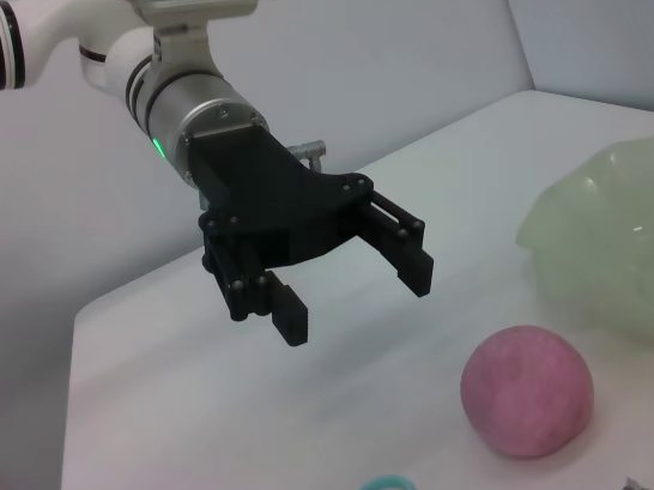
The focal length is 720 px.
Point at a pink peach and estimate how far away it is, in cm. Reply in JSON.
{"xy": [527, 389], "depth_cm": 35.8}
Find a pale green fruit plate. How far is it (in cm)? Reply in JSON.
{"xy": [653, 243], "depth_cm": 49.9}
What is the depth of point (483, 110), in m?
0.909
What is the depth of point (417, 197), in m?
0.737
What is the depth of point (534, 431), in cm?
35.6
